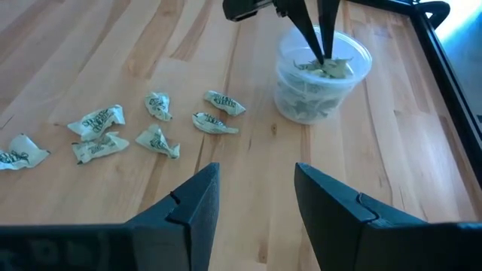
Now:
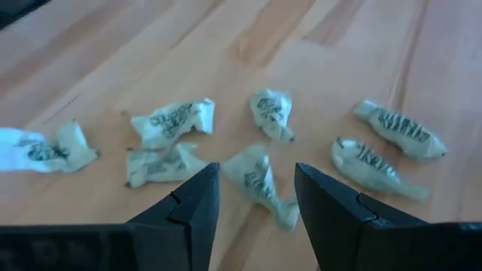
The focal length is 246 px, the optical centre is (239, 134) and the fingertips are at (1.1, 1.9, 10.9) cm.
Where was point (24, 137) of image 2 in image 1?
out of view
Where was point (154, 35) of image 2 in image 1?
[59, 64]
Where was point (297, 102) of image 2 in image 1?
[172, 97]
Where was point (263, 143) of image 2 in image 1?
[157, 123]
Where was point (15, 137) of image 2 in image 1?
out of view
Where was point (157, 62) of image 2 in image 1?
[70, 84]
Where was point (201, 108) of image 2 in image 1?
[114, 111]
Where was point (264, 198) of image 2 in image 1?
[163, 149]
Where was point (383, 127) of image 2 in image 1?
[217, 103]
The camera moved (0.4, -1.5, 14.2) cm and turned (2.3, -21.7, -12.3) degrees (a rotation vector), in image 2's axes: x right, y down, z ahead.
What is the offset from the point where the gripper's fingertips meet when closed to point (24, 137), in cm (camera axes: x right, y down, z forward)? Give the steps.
In image 1: out of view, so can't triangulate
Depth ≈ 15.3 cm
Right of the camera = (x − centre x) × depth ÷ focal length = (24 − 239) × 15.3 ÷ 246 = -13.4 cm
Down from the camera = (y − centre y) × depth ÷ focal length = (137 − 134) × 15.3 ÷ 246 = 0.2 cm
Offset = (right, down, depth) − fingertips = (-13.4, 0.2, 15.3) − (1.1, 1.9, 10.9) = (-14.5, -1.7, 4.4) cm
Between the fingers? no
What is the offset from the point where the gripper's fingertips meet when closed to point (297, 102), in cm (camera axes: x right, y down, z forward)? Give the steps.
In image 1: (172, 97)
Lens distortion: small
Without the rotation = (172, 97) rotated by (-2.3, 21.7, 12.3) degrees = (274, 105)
Parallax in x = 274 − 297 = -23 px
Pixels from centre = 274 − 239 = 35 px
Depth = (focal length × move right − pixels from centre × move ahead) ÷ parallax = (246 × 0.4 − 35 × 14.2) ÷ (-23) = (98.4 − 497) ÷ (-23) = -398.6 ÷ (-23) = 17.3 cm
Right of the camera = (x − centre x) × depth ÷ focal length = (297 − 239) × 17.3 ÷ 246 = 4.1 cm
Down from the camera = (y − centre y) × depth ÷ focal length = (102 − 134) × 17.3 ÷ 246 = -2.3 cm
Offset = (right, down, depth) − fingertips = (4.1, -2.3, 17.3) − (1.1, 1.9, 10.9) = (3.0, -4.2, 6.4) cm
Between the fingers? no
